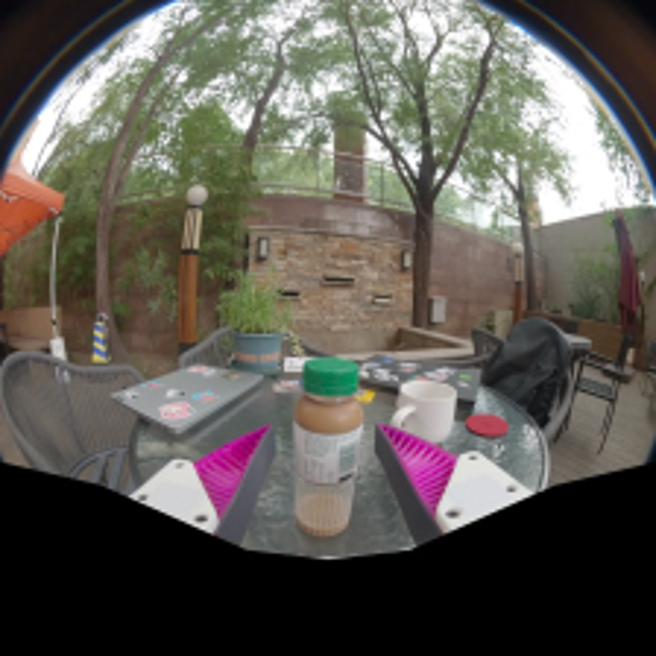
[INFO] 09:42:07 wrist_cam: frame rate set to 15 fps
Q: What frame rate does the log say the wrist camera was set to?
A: The log says the wrist camera was set to 15 fps.
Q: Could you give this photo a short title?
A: A patio table beneath the trees
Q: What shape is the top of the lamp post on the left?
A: Round, like a ball
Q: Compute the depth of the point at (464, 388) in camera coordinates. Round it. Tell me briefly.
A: The camera sees the point at (464, 388) at a depth of 0.53 m.
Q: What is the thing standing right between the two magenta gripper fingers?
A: It's a bottle with a green cap and brownish contents.
